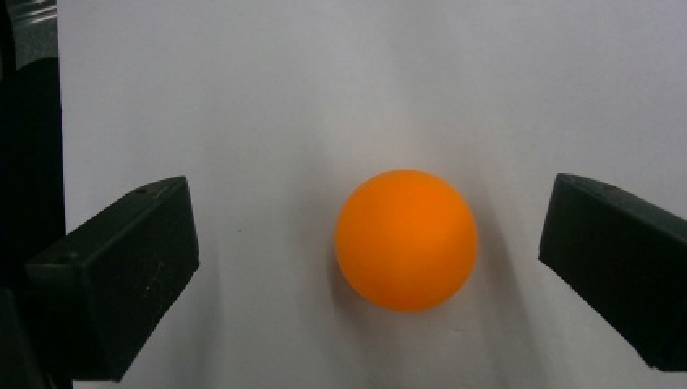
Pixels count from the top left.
breadth of the orange ball ... 1.5in
